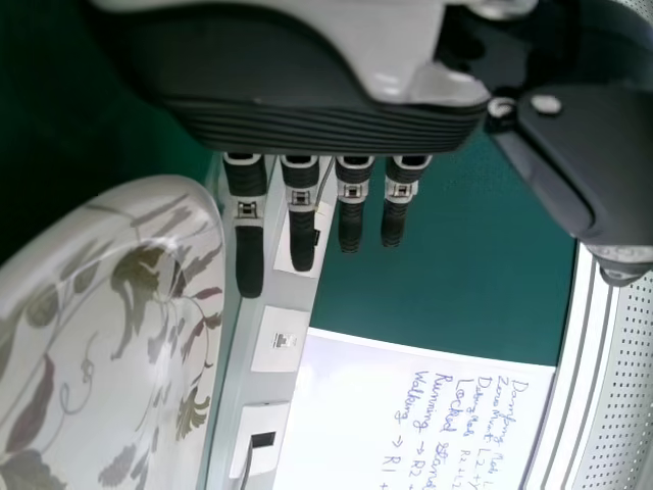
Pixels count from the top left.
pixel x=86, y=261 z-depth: 8 centimeters
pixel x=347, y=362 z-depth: 49 centimeters
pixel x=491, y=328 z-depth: 51 centimeters
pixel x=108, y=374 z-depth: 10 centimeters
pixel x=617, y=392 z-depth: 52 centimeters
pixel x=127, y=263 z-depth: 10 centimeters
